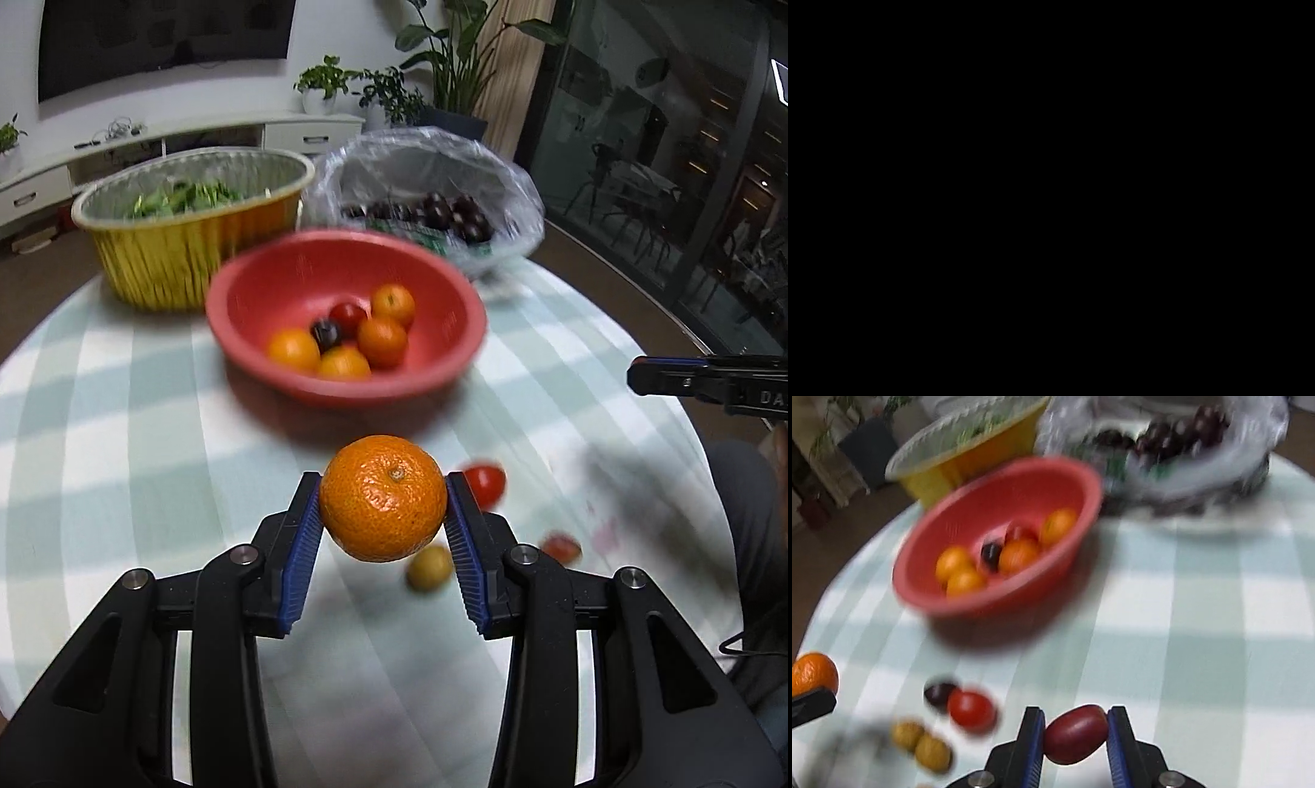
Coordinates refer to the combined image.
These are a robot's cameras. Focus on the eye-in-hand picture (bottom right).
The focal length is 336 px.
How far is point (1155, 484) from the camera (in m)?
0.239
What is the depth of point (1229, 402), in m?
0.192
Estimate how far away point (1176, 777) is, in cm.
7.8
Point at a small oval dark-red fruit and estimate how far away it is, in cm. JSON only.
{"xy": [1075, 734], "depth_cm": 11.4}
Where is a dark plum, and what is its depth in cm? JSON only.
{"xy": [938, 694], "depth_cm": 22.1}
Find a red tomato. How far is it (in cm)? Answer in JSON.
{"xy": [971, 709], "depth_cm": 20.3}
